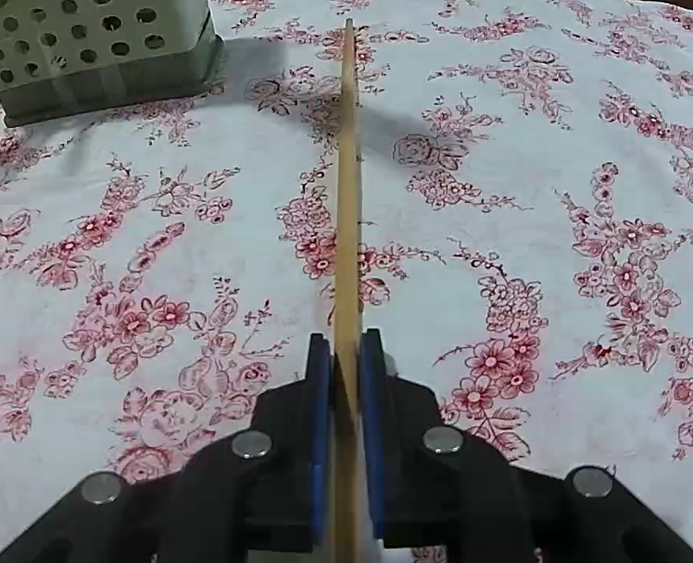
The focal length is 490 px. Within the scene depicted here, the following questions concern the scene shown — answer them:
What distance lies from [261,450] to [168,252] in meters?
0.101

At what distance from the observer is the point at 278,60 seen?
0.752 ft

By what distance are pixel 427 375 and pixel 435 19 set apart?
21.7 cm

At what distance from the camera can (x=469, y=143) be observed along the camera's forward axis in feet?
0.612

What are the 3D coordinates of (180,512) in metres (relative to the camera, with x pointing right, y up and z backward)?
(-0.025, -0.036, -0.065)

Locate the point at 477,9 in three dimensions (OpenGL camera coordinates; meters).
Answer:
(0.083, 0.168, -0.261)

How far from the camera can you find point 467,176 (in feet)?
0.575

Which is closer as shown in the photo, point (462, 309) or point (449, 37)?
point (462, 309)

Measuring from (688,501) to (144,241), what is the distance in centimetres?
19.5

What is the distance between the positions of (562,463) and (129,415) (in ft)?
0.392

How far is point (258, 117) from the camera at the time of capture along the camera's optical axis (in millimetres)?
202

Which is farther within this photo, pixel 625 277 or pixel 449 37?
pixel 449 37

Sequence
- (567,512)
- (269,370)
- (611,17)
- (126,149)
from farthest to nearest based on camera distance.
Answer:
1. (611,17)
2. (126,149)
3. (269,370)
4. (567,512)

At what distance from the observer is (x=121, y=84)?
0.680 feet

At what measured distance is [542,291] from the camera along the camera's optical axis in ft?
0.473

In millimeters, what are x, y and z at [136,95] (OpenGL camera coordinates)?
(-105, 91, -213)

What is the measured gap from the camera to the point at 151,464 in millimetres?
119

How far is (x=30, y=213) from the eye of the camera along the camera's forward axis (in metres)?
0.176

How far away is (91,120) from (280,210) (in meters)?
0.127

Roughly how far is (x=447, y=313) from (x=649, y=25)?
0.286 m

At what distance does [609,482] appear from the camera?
68 millimetres

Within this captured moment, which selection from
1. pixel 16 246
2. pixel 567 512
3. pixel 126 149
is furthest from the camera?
pixel 126 149
